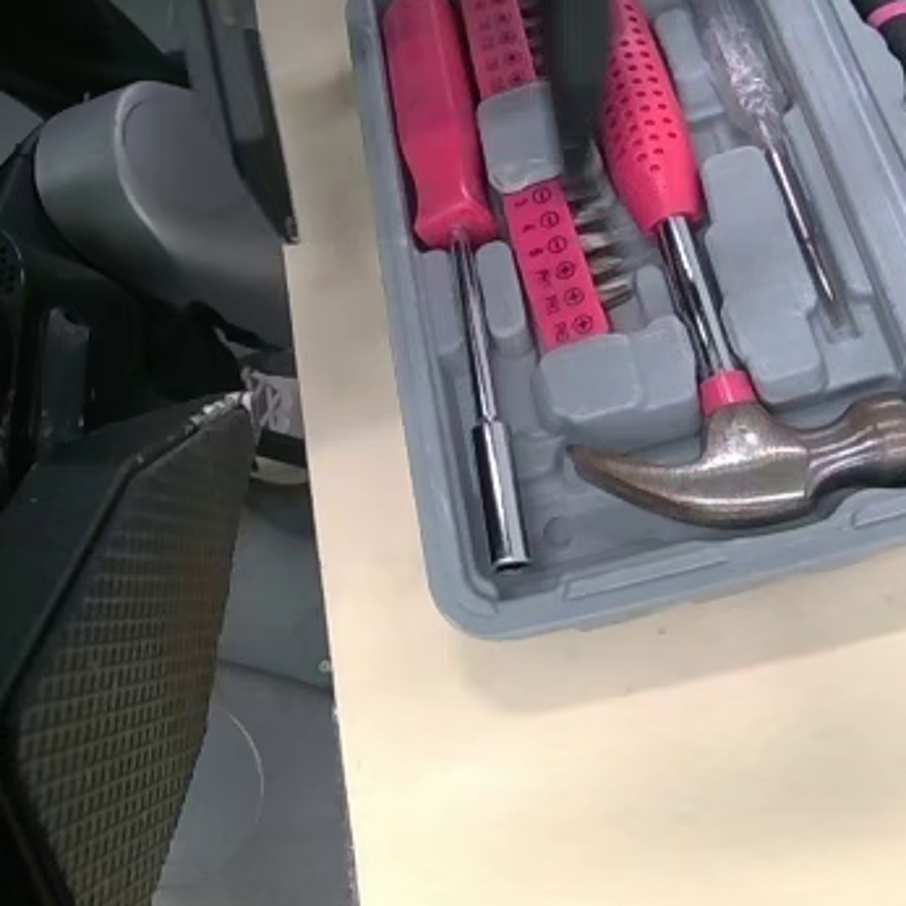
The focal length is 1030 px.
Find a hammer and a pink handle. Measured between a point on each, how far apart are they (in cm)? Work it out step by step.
Hammer: pixel (758, 471), depth ≈ 21.9 cm
Pink handle: pixel (434, 110), depth ≈ 28.2 cm
Offset across the image ≈ 11.6 cm
Depth offset = 28.2 - 21.9 = 6.3 cm
Total distance = √(offset across the image² + depth offset²) = √(11.6² + 6.3²) = 13.2 cm
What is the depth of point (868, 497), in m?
0.212
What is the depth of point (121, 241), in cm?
41.0
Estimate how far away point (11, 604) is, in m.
0.062
